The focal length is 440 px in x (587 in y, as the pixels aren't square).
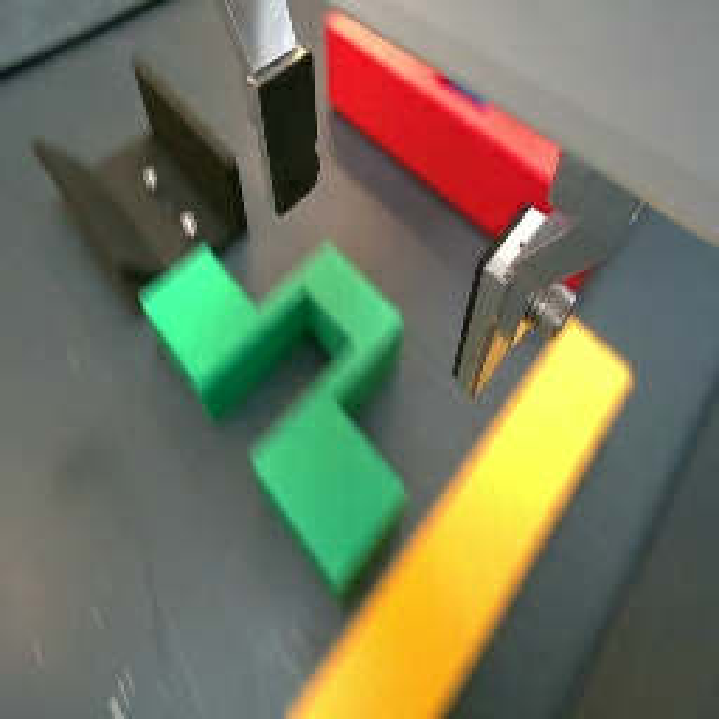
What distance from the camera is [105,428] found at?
9.61 inches

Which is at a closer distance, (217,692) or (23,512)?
(217,692)

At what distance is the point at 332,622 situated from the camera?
20.3 cm

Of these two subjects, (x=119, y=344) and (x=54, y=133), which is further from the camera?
(x=54, y=133)

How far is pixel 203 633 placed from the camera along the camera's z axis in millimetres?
201

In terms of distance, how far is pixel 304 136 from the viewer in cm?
16.0

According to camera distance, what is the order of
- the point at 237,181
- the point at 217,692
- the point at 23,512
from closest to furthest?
the point at 217,692 → the point at 23,512 → the point at 237,181

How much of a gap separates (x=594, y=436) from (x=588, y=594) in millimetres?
58

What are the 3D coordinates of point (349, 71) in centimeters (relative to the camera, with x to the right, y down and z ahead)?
(-0.1, -16.7, 33.7)

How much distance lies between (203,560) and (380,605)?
9.4cm

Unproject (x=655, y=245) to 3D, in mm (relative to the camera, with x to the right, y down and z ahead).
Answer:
(219, -61, 313)

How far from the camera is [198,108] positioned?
0.373 meters

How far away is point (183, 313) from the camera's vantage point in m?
0.242

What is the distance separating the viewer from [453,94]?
291mm

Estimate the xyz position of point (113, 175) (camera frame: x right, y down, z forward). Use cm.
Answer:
(-17.9, -10.4, 32.6)

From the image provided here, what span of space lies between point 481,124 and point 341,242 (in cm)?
10.8

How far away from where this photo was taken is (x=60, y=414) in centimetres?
24.7

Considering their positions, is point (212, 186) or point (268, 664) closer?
point (268, 664)

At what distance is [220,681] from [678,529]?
221mm

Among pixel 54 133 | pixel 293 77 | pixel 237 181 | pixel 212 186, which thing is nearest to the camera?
pixel 293 77

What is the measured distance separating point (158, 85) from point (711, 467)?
0.376 metres

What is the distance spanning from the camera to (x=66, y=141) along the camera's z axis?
0.351 meters

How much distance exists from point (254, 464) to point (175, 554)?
56mm
